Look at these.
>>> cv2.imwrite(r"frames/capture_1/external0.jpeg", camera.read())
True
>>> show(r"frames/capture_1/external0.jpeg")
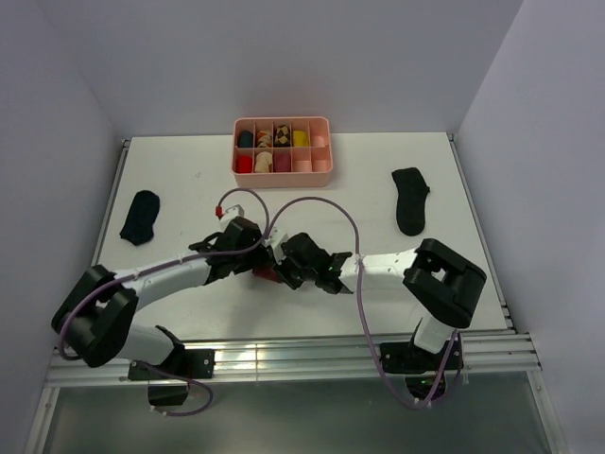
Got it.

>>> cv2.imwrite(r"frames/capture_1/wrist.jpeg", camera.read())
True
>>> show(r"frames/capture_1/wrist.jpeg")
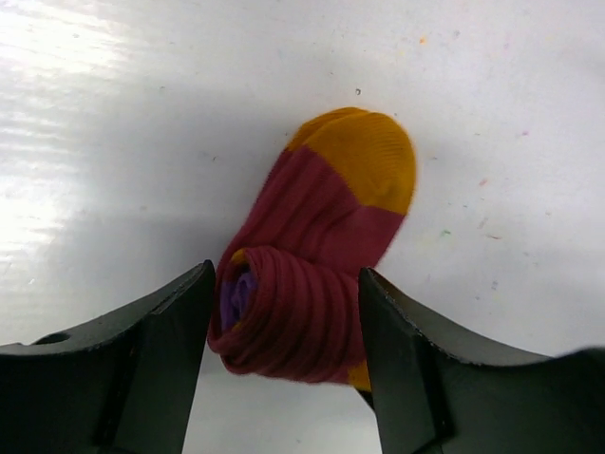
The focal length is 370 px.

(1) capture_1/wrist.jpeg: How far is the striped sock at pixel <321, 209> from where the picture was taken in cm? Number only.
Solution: 17
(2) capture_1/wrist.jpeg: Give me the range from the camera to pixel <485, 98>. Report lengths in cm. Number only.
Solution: 21
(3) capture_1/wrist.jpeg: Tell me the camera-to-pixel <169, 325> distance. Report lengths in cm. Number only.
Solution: 10
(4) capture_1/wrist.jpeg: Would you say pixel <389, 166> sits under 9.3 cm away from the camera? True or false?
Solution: false
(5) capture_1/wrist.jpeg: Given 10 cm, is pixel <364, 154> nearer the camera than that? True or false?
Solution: false
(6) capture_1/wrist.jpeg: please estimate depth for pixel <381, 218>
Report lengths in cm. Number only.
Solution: 19
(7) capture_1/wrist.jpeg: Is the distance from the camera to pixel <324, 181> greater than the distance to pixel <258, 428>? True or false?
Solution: false
